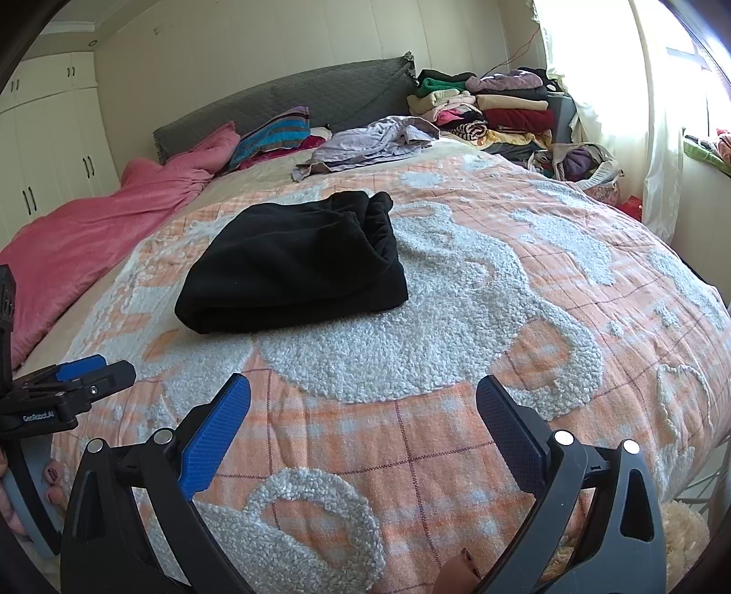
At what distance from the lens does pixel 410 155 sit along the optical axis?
2.561 ft

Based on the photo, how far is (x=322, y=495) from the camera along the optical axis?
0.391ft

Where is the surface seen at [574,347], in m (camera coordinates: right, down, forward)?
(0.141, 0.031, 0.146)

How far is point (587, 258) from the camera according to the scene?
22.3 cm

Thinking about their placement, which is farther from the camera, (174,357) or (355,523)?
(174,357)

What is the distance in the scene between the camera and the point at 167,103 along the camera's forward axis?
152.1 centimetres

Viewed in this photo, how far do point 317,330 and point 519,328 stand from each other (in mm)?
148

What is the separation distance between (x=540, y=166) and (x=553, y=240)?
1.340m

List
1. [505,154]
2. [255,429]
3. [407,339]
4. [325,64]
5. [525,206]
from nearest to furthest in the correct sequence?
[255,429]
[407,339]
[525,206]
[505,154]
[325,64]

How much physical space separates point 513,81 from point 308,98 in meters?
1.418

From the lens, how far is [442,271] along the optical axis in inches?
9.57

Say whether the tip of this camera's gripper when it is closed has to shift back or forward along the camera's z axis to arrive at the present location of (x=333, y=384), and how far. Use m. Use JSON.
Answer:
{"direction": "forward", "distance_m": 0.041}

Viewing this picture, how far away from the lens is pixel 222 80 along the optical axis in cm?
153.9

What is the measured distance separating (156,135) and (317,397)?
263.4 cm

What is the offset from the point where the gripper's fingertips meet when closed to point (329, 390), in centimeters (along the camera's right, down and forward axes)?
(-2.2, 2.0, 3.8)

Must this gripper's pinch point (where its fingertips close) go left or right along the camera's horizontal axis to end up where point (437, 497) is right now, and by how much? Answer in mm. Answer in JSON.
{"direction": "right", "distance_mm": 35}

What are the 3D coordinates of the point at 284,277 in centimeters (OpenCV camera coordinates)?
(-5.8, -1.7, 19.9)

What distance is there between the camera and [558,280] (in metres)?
0.202

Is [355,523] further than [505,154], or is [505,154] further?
[505,154]

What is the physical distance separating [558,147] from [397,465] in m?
1.702

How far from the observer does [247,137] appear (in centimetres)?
154.1

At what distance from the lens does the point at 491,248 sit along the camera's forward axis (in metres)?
0.255

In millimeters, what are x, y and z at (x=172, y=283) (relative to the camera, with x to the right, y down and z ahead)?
(-289, -24, 353)

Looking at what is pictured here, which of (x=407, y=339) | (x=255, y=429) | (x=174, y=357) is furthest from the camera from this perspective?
(x=174, y=357)

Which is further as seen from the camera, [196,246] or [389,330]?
[196,246]

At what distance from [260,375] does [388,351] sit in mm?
91

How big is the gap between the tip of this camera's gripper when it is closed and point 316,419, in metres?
0.051
